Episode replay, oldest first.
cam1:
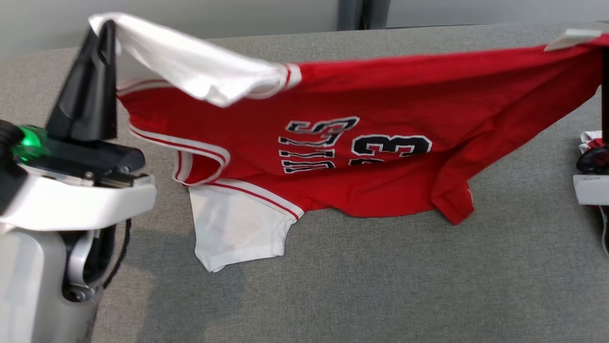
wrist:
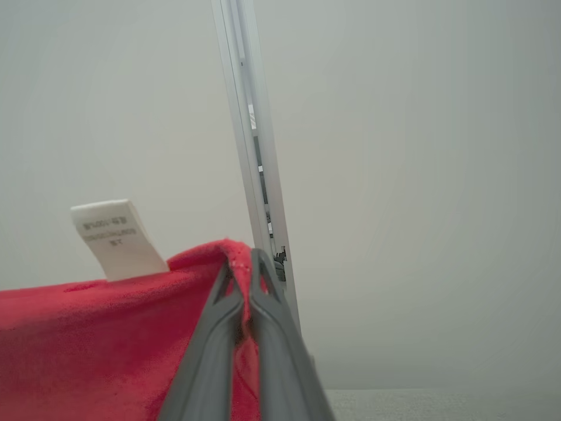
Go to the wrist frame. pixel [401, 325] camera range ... 629 mm
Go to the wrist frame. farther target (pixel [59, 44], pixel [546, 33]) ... pixel [59, 44]
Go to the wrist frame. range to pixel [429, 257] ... 608 mm
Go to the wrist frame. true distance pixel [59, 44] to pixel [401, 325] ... 985 mm
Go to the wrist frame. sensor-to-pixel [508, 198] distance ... 580 mm
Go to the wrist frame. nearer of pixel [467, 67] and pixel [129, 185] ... pixel [467, 67]
